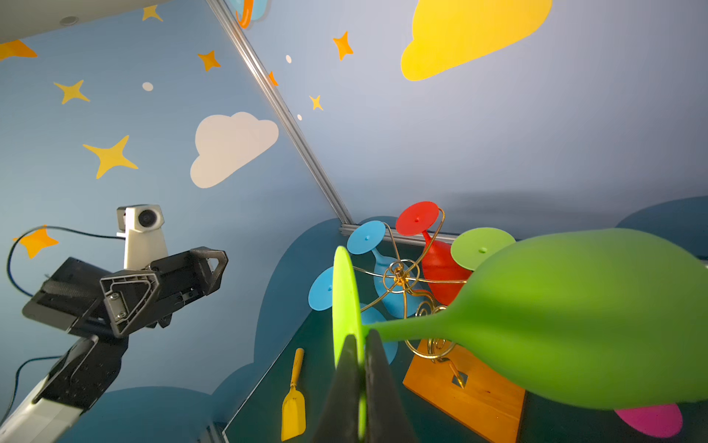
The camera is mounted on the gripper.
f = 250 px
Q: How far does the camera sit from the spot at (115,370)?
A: 35.5 cm
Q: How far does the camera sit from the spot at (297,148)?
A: 93.4 cm
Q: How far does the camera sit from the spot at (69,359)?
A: 32.6 cm
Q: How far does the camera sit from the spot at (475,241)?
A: 33.4 cm
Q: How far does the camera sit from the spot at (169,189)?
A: 68.9 cm
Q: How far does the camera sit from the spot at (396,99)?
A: 60.4 cm
